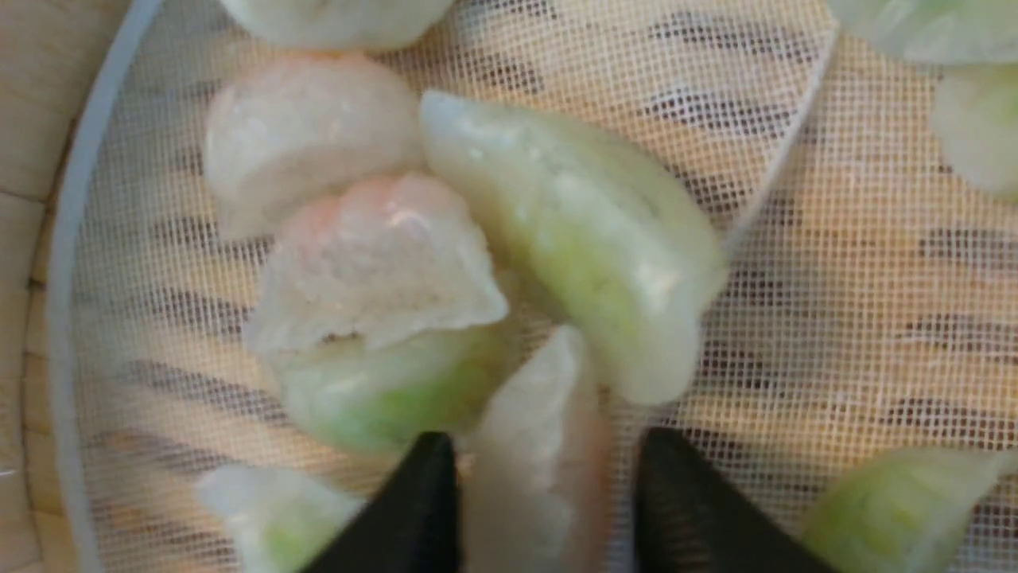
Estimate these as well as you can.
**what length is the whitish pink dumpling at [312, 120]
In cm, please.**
Approximately 3.6 cm.

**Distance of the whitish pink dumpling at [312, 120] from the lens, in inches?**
Maybe 4.4 in.

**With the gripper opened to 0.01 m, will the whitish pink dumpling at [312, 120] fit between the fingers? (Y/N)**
N.

